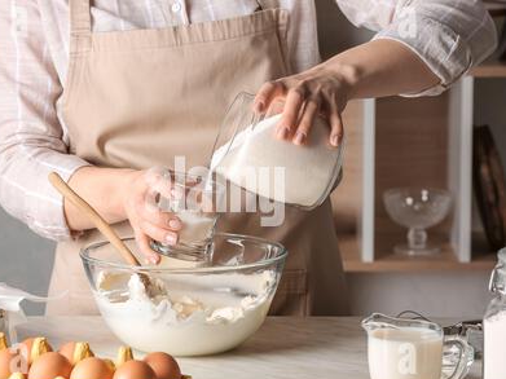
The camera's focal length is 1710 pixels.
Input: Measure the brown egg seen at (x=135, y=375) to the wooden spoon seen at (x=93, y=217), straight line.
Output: 0.39 m
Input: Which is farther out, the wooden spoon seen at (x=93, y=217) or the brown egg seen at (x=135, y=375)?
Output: The wooden spoon
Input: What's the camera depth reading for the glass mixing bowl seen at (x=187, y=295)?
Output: 1.99 m
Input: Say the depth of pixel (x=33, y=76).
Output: 2.32 m
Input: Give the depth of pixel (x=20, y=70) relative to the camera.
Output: 2.31 m
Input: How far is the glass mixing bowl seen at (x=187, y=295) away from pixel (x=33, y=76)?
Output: 0.49 m
